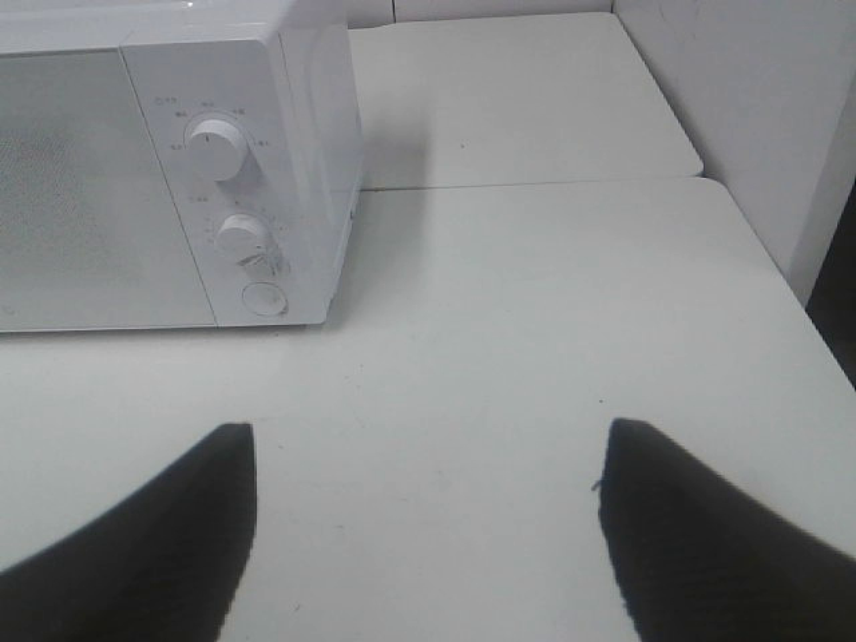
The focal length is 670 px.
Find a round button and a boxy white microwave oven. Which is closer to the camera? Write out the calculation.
Round button: pixel (264, 298), depth ≈ 54.2 cm
Boxy white microwave oven: pixel (175, 175), depth ≈ 47.1 cm
Depths: 47.1 < 54.2
Answer: boxy white microwave oven
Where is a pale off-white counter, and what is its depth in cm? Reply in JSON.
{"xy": [535, 336], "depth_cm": 55.3}
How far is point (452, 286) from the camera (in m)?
0.61
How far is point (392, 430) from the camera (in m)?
0.49
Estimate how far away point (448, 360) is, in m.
0.54
